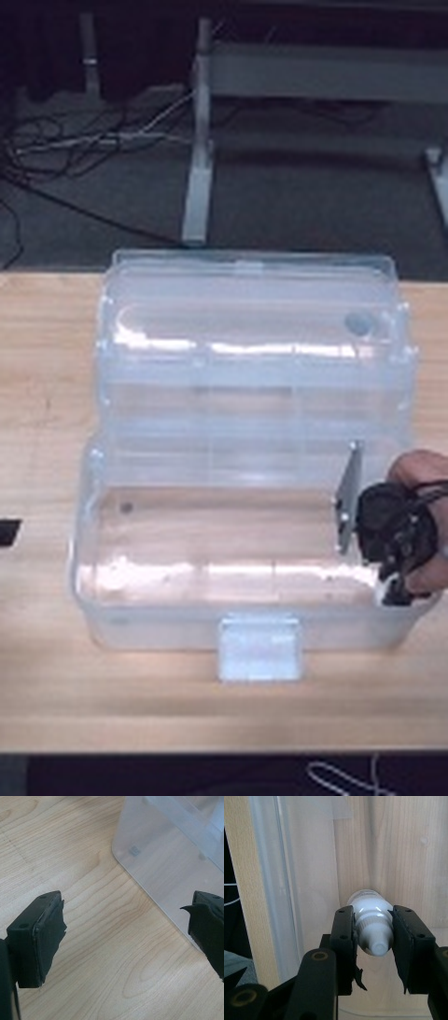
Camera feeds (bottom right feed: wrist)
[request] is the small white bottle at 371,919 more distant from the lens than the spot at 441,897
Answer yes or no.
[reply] no
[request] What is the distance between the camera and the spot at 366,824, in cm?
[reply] 15.1 cm
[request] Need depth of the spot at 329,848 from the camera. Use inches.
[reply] 6.3 in
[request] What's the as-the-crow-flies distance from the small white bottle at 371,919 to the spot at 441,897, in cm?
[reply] 9.1 cm
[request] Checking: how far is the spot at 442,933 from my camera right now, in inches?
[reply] 6.5 in
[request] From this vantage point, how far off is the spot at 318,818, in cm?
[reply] 15.6 cm
